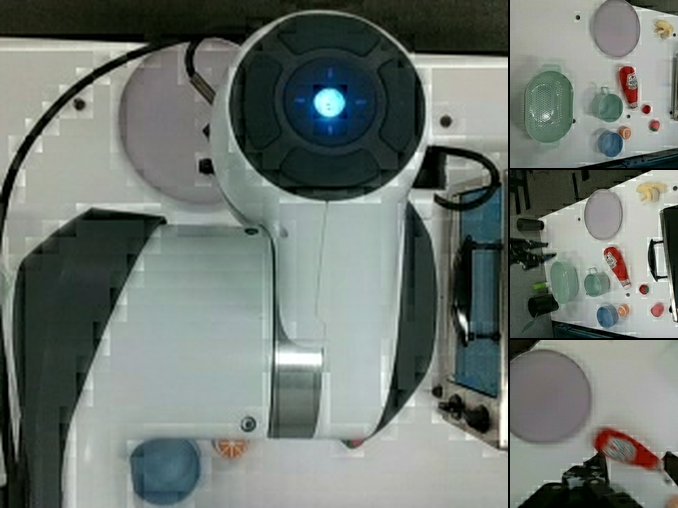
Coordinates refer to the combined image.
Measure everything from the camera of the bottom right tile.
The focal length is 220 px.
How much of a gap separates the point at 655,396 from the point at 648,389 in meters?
0.03

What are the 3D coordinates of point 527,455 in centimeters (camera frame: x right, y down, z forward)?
(-17.2, 8.1, 56.5)

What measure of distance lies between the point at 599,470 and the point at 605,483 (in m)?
0.02

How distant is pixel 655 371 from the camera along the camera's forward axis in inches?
22.92

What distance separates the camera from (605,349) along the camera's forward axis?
562 millimetres

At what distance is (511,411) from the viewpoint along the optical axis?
54.7 cm

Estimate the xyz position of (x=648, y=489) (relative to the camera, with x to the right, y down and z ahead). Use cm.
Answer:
(14.6, 17.6, 58.4)

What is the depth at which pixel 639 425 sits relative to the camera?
585 millimetres

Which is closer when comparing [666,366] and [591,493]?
[591,493]

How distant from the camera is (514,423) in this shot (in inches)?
21.76

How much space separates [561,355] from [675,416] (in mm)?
345

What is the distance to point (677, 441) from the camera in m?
0.59

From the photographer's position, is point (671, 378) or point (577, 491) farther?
point (671, 378)

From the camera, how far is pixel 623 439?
1.852ft

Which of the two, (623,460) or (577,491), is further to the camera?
(623,460)

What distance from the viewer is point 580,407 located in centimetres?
56.3

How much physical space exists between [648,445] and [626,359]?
24.0 cm
